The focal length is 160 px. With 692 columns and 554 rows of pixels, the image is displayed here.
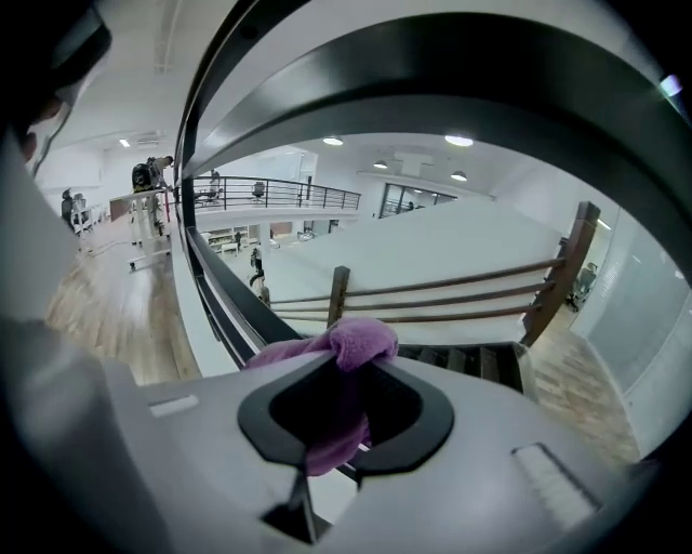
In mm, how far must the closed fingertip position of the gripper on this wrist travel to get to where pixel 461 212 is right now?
1464

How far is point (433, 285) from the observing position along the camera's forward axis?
1.341 m

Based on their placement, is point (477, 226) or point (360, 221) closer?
point (477, 226)

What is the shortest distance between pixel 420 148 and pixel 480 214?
5.571 meters

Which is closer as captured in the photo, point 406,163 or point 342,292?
point 342,292

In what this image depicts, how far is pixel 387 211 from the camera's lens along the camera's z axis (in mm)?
7546

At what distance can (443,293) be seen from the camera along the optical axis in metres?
1.321

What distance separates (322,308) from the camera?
231.9 centimetres

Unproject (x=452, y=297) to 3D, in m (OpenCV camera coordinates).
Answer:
(0.900, 0.213, 1.279)

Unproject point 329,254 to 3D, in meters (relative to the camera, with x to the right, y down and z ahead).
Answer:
(-0.266, -0.232, 2.065)

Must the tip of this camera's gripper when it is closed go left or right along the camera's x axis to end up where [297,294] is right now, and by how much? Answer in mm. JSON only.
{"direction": "left", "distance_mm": 880}

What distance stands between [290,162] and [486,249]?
741.7cm

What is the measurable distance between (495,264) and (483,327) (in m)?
0.549

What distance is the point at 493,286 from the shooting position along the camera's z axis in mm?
1056

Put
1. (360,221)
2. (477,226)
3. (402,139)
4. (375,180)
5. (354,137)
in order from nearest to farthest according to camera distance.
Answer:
(477,226), (402,139), (354,137), (375,180), (360,221)

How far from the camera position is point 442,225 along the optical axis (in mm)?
1231

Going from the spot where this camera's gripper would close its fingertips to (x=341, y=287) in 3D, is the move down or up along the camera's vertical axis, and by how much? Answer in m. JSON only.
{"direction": "down", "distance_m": 0.121}

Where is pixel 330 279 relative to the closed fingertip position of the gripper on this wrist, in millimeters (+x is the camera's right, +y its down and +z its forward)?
(-254, 39, 2036)

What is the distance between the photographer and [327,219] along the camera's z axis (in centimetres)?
650.2

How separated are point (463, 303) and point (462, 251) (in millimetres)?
448

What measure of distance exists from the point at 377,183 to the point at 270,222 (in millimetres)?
5296

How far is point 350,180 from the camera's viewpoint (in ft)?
22.562

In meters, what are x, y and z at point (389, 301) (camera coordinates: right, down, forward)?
(0.420, 0.301, 1.668)

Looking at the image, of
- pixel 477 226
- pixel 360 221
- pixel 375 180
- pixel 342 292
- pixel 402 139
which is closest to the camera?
pixel 477 226

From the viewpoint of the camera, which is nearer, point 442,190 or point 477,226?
point 477,226

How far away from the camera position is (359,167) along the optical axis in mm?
6810

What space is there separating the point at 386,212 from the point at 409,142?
345.7 centimetres
